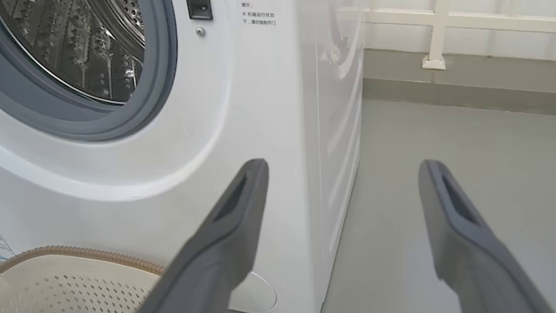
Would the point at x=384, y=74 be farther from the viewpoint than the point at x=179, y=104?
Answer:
Yes.
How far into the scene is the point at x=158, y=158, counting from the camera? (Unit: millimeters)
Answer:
The point at x=158, y=158 lies at roughly 463 mm from the camera.
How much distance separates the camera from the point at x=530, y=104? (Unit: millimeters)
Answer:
The depth of the point at x=530, y=104 is 994 mm.
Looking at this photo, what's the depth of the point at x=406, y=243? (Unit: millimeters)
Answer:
The camera sees the point at x=406, y=243 at a depth of 682 mm.
